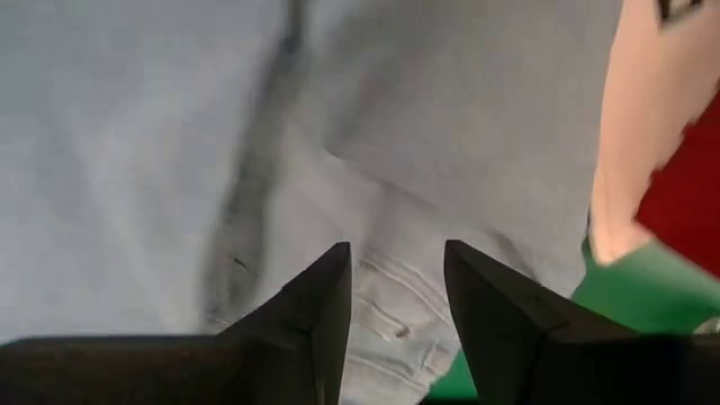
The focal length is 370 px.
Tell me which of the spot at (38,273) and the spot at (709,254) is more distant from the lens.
spot at (709,254)
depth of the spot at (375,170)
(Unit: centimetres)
17.1
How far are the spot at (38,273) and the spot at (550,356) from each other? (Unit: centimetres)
20.7
